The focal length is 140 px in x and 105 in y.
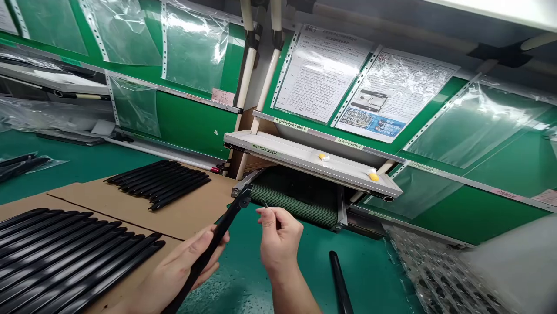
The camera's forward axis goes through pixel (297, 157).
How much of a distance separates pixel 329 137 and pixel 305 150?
0.387 ft

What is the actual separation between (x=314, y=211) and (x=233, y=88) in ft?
2.408

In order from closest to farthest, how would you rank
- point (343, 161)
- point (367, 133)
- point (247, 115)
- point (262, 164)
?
point (367, 133) → point (343, 161) → point (247, 115) → point (262, 164)

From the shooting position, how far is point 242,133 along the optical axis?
0.551 meters

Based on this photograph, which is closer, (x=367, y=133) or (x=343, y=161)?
(x=367, y=133)

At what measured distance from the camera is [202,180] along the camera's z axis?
680 millimetres

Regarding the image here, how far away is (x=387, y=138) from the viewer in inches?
19.20

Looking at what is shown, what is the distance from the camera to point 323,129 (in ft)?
1.696

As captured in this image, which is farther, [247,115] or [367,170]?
[247,115]

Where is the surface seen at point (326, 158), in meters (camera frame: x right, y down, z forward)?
(0.111, 0.007, 0.525)

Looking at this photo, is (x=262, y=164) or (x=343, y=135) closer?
(x=343, y=135)

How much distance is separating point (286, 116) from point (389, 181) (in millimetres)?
490

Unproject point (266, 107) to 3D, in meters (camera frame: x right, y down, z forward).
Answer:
(-0.120, -0.248, 0.524)

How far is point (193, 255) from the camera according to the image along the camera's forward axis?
0.178 meters

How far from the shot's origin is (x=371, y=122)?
0.472 meters

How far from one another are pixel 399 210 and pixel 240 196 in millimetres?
705

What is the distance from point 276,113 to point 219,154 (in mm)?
421

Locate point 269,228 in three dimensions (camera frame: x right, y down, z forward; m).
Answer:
(-0.043, 0.145, 0.211)

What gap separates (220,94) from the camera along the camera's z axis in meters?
0.549

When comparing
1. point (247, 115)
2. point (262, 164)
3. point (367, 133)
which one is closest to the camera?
point (367, 133)

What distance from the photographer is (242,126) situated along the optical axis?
65.5 cm

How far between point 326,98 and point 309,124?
123 mm

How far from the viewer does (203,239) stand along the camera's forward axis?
0.629 ft
